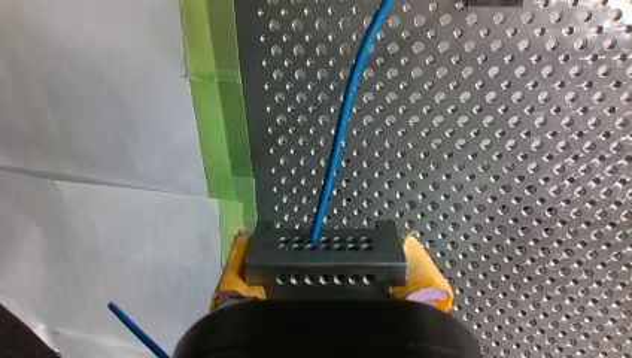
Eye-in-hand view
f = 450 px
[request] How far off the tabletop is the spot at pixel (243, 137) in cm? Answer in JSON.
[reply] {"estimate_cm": 0.0}
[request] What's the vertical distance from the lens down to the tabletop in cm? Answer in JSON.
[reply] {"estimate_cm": 38.9}
